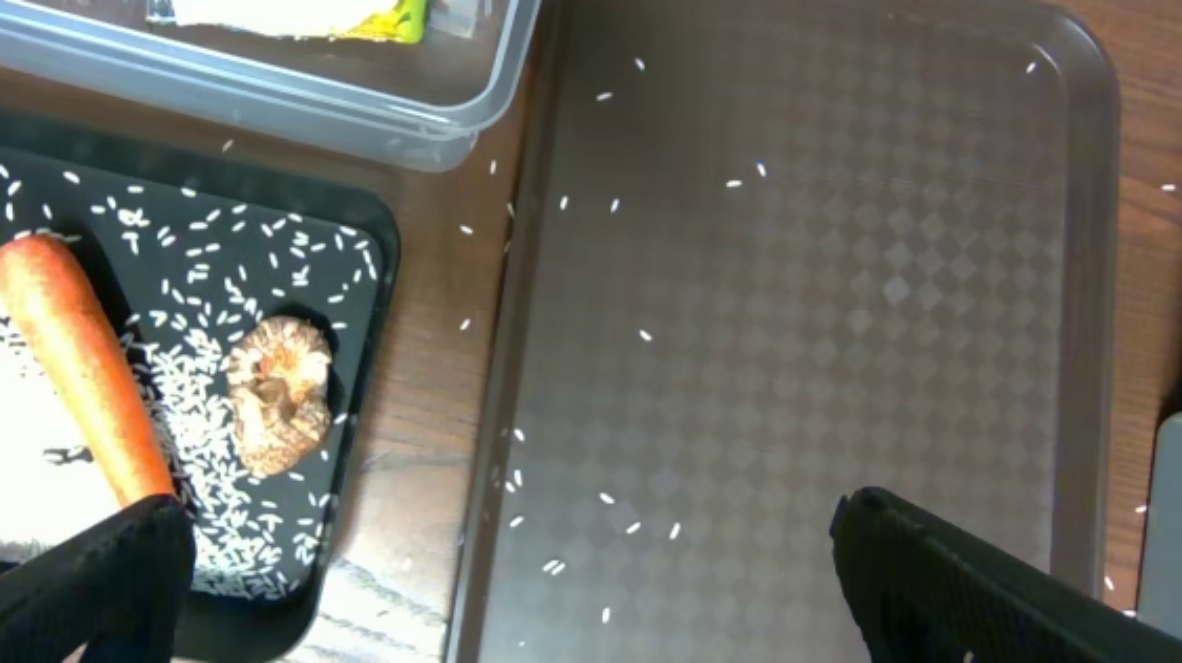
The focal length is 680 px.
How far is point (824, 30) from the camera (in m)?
0.34
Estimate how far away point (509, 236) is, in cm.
31.7
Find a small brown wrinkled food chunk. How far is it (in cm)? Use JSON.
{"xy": [280, 355], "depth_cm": 28.2}
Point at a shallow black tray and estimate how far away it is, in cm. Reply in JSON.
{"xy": [861, 292], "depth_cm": 33.3}
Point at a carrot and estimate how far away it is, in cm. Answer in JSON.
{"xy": [45, 288], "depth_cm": 26.5}
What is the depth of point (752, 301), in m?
0.33
